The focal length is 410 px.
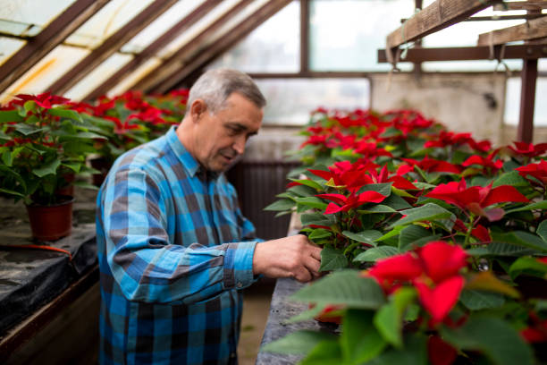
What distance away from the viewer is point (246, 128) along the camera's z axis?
1332 mm

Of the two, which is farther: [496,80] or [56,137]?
[496,80]

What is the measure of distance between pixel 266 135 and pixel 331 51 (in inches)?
46.0

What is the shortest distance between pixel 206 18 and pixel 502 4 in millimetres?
3082

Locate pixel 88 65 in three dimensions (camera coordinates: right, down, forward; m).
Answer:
(-1.08, -0.68, 2.43)

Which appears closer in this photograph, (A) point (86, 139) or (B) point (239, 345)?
(A) point (86, 139)

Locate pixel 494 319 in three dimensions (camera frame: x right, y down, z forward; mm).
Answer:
(216, 134, 404)

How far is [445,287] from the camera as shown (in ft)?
1.27

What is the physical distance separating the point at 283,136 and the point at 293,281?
375 centimetres

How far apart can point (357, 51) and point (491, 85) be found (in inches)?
56.5

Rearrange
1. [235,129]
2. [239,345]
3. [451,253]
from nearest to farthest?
1. [451,253]
2. [235,129]
3. [239,345]

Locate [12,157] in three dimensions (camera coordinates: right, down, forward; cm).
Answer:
(-73, -7, 115)

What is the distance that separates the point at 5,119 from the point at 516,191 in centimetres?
131

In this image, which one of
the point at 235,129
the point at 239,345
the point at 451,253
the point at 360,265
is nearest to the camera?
the point at 451,253

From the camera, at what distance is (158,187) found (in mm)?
1161

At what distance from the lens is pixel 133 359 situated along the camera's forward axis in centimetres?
118

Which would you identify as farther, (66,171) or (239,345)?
(239,345)

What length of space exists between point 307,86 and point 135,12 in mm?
2660

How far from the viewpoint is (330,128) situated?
2484mm

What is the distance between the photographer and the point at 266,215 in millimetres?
4582

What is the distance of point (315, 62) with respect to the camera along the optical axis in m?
4.60

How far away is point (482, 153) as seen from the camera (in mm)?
1457

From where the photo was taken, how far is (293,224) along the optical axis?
1.45 m
